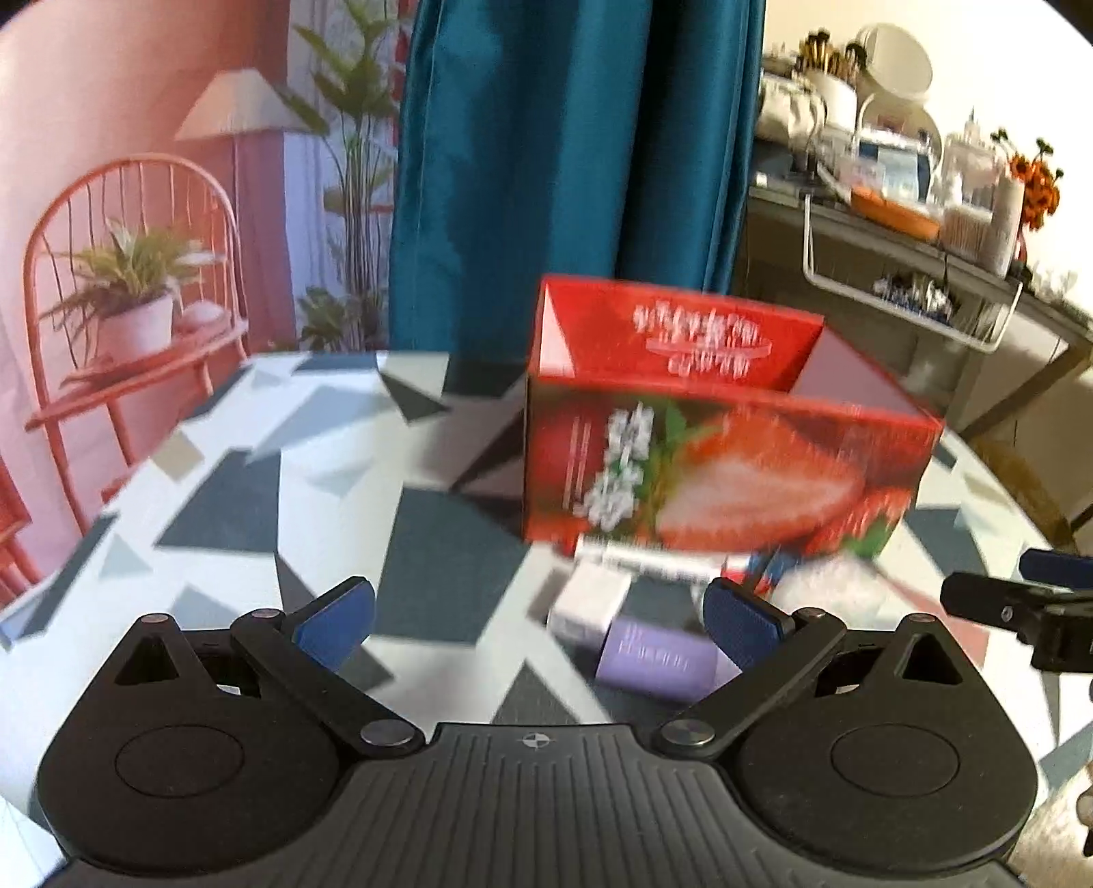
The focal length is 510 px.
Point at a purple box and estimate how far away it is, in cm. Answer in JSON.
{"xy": [655, 659], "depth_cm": 25.4}
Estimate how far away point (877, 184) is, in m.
0.62
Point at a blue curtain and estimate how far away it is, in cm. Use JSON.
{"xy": [573, 157], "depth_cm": 45.0}
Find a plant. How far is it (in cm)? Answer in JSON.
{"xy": [128, 287], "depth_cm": 58.3}
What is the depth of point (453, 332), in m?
0.60
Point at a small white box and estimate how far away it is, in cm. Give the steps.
Pixel: (591, 604)
Edge pixels: (566, 643), (609, 565)
Span in pixels = √((609 - 566)² + (643 - 565)²) = 89 px
True span ≈ 5.4 cm
Depth = focal length · true span / span in pixels = 510 · 5.4 / 89 = 30.9 cm
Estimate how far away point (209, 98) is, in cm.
54.4
